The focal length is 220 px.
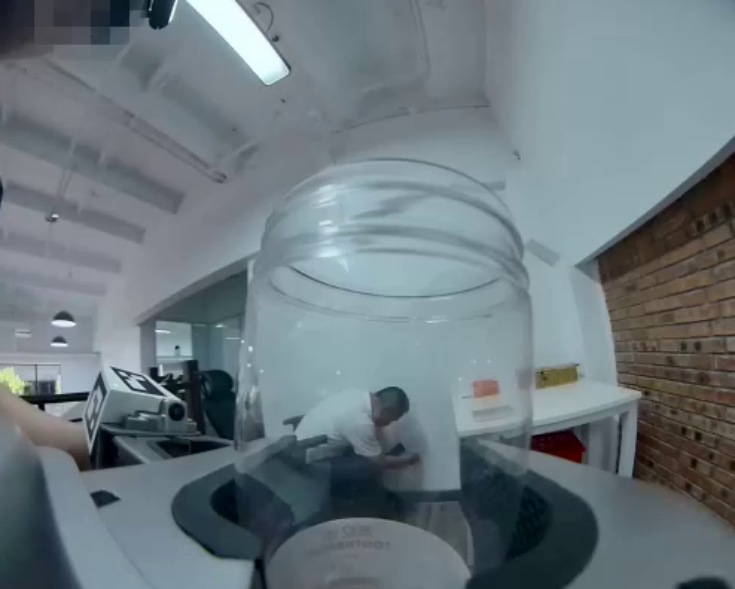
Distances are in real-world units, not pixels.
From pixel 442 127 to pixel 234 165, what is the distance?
228.9 cm

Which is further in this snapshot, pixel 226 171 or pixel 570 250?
pixel 226 171

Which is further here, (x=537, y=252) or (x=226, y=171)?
(x=226, y=171)

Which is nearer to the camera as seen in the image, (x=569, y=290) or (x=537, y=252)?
(x=569, y=290)

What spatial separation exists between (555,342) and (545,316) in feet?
0.59

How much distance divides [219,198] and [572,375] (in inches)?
141.72

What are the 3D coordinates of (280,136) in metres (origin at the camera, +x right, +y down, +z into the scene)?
(-0.954, -1.755, 2.181)

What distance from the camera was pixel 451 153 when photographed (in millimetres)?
1555

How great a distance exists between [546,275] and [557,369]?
604 mm

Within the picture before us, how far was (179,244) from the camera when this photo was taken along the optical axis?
2513mm

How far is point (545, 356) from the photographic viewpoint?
1111mm

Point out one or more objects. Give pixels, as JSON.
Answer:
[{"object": "cup", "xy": [384, 387]}]

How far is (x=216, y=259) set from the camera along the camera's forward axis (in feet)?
7.04

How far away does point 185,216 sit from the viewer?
2.61 metres

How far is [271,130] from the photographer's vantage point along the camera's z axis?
5.997 ft

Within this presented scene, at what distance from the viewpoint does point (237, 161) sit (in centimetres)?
230.8

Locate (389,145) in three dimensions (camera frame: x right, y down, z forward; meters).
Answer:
(0.170, -1.273, 1.755)

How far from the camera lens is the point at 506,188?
1.34 metres
